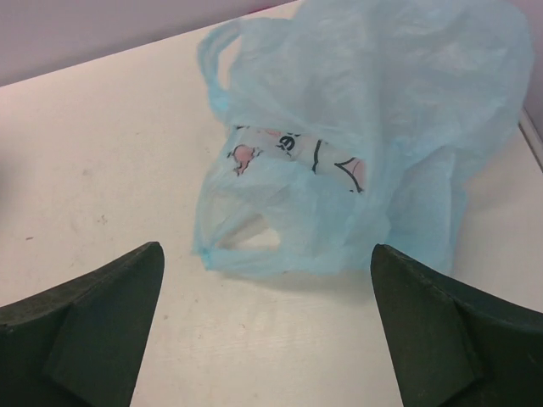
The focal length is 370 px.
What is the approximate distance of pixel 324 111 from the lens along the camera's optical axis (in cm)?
32.4

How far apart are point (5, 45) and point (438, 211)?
78.4 cm

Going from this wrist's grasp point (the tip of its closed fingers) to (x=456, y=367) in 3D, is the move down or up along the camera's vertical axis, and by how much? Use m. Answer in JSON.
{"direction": "down", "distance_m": 0.018}

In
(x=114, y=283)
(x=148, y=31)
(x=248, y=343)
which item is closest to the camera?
(x=114, y=283)

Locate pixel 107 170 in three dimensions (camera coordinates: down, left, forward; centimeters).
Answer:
(-5.1, 25.5, 57.2)

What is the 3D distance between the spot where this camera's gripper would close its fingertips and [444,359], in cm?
7.9

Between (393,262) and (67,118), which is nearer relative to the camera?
(393,262)

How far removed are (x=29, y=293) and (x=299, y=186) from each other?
16.39 inches

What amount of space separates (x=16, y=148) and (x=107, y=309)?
2.255ft

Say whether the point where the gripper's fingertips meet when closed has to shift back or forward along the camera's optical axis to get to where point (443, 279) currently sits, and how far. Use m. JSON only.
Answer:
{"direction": "back", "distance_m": 0.049}

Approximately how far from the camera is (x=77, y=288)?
3.62 inches

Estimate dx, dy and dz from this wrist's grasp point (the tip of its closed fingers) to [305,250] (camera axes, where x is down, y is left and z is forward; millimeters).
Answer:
(31, -37, 236)

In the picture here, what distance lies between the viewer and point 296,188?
1.279ft

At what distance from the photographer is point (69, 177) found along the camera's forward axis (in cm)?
58.5

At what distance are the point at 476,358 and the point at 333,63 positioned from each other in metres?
0.277

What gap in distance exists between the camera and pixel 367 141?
1.030 feet

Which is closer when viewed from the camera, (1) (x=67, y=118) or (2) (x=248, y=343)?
(2) (x=248, y=343)

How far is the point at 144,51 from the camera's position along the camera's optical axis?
668 mm

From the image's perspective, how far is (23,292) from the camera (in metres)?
0.524

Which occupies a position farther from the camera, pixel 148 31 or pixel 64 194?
pixel 148 31

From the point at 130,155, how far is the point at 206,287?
0.254 meters

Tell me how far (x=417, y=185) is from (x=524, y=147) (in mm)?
192

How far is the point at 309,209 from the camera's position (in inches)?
15.03

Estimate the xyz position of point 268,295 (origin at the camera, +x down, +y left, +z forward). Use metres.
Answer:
(0.110, 0.003, 0.441)

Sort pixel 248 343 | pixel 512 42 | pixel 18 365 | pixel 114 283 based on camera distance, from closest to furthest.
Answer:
pixel 18 365, pixel 114 283, pixel 512 42, pixel 248 343

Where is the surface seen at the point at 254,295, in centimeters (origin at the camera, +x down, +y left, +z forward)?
(11.1, 2.1, 44.4)

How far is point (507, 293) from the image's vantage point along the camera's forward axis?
38.5cm
